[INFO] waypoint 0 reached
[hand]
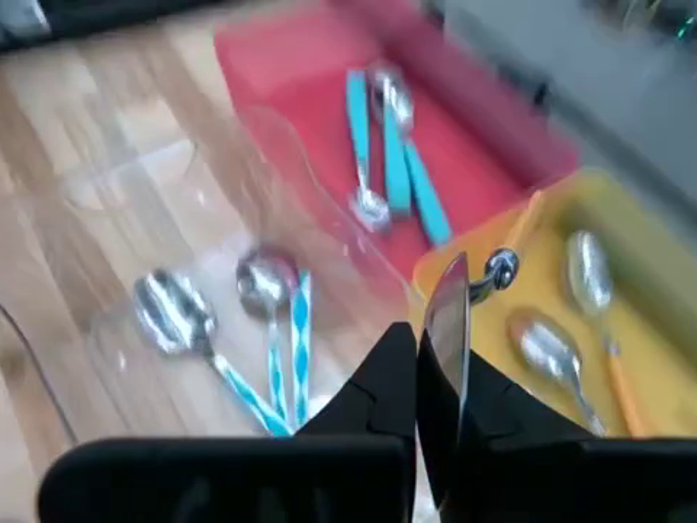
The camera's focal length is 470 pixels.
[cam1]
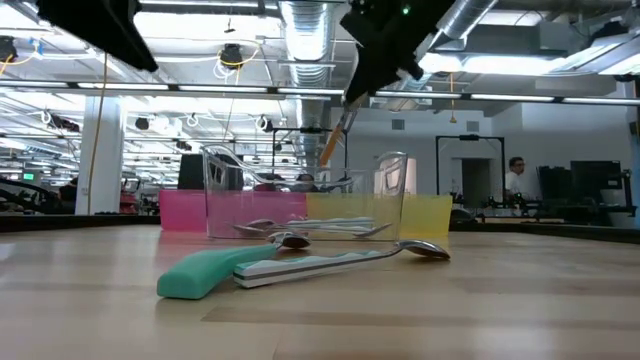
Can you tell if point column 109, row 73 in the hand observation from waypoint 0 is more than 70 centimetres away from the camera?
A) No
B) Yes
A) No
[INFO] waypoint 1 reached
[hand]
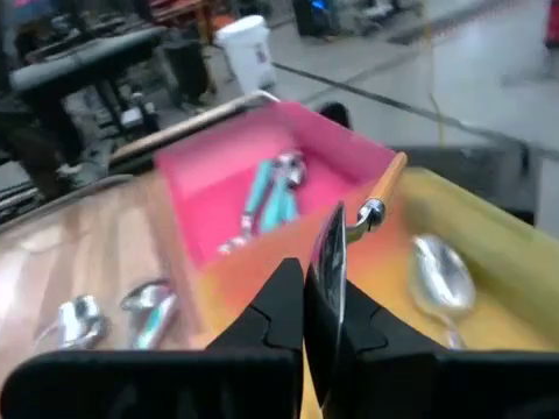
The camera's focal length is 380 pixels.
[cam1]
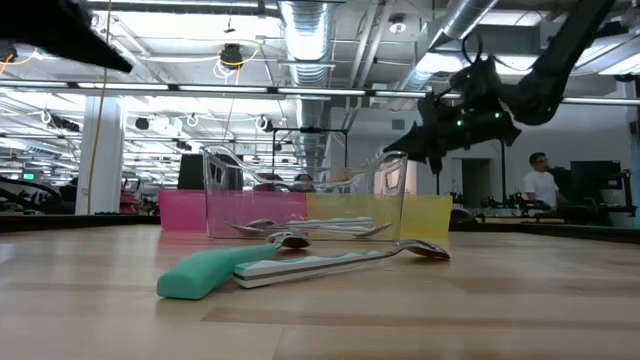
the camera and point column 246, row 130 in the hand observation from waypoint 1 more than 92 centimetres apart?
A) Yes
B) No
B) No
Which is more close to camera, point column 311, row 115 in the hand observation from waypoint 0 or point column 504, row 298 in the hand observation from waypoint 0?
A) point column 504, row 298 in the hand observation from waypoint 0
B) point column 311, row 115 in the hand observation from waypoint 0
A) point column 504, row 298 in the hand observation from waypoint 0
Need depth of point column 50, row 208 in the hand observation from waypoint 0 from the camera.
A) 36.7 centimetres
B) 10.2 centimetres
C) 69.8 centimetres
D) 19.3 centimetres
A) 36.7 centimetres
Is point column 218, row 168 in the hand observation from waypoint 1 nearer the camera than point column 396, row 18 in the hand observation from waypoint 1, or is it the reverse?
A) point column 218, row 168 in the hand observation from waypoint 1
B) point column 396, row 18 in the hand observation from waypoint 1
A) point column 218, row 168 in the hand observation from waypoint 1
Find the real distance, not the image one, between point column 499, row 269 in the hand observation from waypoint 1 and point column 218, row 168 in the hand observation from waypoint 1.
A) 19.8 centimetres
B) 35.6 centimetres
B) 35.6 centimetres
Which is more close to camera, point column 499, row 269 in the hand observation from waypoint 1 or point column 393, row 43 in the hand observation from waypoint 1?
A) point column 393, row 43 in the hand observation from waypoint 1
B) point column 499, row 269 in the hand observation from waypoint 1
B) point column 499, row 269 in the hand observation from waypoint 1
